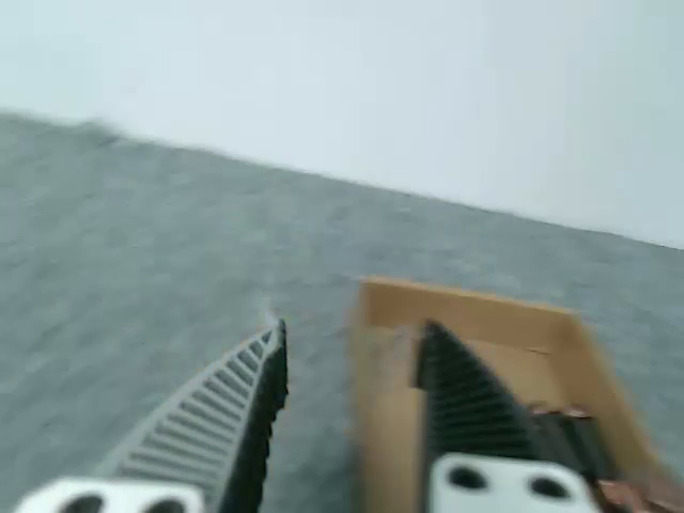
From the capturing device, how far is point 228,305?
0.985ft

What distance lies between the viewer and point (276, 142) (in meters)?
0.47

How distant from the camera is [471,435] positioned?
0.271ft

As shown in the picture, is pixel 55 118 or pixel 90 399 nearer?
pixel 90 399

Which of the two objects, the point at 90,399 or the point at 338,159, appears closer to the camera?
the point at 90,399

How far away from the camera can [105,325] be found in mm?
274

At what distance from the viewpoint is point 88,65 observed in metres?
0.42

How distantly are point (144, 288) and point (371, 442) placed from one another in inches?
6.50

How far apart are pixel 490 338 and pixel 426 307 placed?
5.0cm

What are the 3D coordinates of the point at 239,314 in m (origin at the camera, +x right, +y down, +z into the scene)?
(-0.063, 0.034, 0.296)

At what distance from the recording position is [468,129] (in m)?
0.45

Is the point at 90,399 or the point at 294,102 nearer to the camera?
the point at 90,399

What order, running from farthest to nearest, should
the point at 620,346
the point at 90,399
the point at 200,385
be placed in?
the point at 620,346
the point at 90,399
the point at 200,385

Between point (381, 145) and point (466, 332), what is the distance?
22.0 centimetres

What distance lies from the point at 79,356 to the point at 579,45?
421mm

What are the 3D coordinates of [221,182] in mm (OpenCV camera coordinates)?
(-97, -63, 389)

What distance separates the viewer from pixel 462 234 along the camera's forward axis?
0.41 metres

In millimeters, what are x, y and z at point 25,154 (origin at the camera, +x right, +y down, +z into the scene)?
(-241, -80, 368)

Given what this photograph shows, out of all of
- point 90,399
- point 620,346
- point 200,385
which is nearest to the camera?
point 200,385

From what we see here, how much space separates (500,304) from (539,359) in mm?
47

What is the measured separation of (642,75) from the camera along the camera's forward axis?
15.86 inches

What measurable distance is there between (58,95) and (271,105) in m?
0.19

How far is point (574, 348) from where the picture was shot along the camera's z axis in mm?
306
